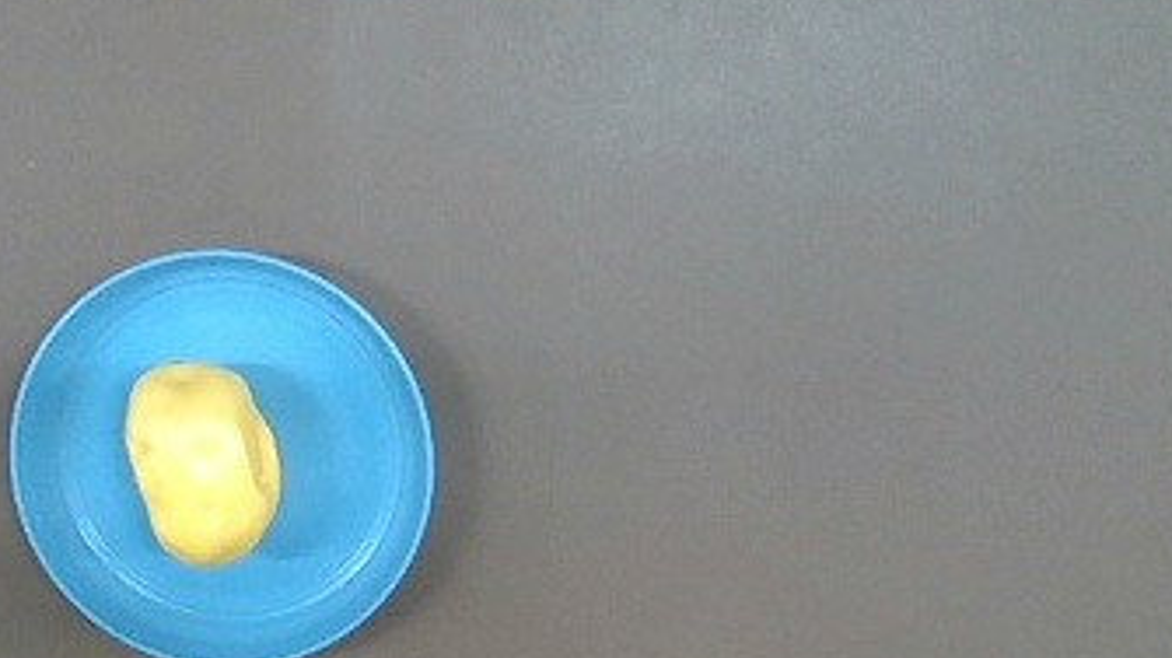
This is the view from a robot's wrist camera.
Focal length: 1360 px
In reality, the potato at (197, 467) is 6.2 cm wide.
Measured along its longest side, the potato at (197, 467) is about 9.3 cm.
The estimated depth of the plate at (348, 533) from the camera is 64.3 cm.
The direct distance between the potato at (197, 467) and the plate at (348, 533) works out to 8.6 cm.
